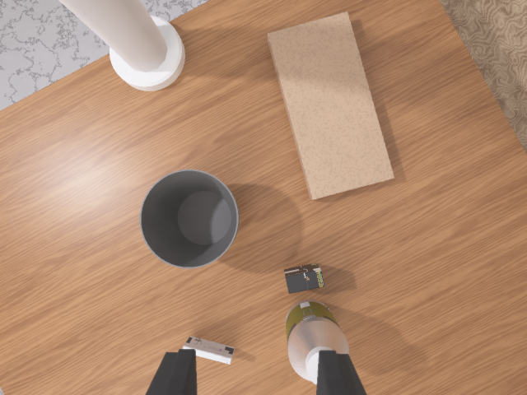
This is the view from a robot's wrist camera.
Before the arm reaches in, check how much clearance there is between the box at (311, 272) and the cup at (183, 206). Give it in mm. 68
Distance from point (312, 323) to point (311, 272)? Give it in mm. 60
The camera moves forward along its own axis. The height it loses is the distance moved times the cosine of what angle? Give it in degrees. 3
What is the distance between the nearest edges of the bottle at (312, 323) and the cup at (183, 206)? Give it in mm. 103
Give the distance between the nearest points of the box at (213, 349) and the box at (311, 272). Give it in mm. 100
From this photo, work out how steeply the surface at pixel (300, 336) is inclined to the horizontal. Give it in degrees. 59
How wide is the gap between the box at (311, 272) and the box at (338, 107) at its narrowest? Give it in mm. 77
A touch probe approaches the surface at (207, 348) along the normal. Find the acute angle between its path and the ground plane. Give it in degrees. 1
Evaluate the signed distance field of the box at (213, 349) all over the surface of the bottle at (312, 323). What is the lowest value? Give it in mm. 66
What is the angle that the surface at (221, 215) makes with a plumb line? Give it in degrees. 90
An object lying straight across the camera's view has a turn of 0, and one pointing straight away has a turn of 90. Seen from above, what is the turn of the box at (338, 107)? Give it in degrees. 75
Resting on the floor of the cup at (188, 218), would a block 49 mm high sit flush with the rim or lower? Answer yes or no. yes
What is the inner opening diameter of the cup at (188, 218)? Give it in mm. 97
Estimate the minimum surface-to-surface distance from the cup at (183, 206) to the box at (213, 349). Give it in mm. 100
